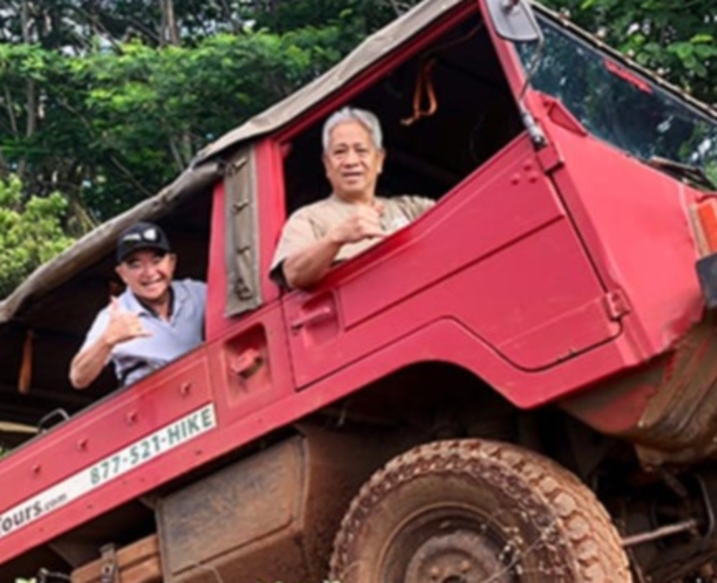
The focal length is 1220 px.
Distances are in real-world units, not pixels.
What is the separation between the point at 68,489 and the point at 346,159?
1790 mm

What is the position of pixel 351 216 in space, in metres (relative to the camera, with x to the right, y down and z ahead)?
(-0.02, -0.24, 3.98)

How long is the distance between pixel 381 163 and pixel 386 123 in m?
0.46

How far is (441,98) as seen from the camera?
193 inches

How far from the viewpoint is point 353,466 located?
423 cm

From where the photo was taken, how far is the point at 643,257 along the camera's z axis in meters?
3.43

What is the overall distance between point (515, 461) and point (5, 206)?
1328 centimetres

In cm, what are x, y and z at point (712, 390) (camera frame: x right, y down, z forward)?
(98, 28, 344)

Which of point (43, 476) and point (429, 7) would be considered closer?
point (429, 7)

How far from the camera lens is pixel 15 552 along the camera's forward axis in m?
5.10

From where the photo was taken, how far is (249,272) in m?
4.36

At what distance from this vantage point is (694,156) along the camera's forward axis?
4.70m

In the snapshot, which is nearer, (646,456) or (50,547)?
(646,456)

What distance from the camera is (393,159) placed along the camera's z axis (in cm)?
515

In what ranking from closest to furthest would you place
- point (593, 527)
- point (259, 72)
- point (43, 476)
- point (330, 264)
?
point (593, 527) < point (330, 264) < point (43, 476) < point (259, 72)

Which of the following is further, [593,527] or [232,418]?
[232,418]

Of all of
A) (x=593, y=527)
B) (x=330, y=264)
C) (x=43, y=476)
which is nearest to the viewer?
(x=593, y=527)

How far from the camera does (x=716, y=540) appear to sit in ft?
12.6

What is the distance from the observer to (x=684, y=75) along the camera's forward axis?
11654mm

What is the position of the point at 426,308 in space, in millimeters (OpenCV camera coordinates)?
(206, 57, 3784)

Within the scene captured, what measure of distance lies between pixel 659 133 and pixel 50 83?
51.7 ft

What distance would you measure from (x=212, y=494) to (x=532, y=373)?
141 centimetres

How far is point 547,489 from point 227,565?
1.32m
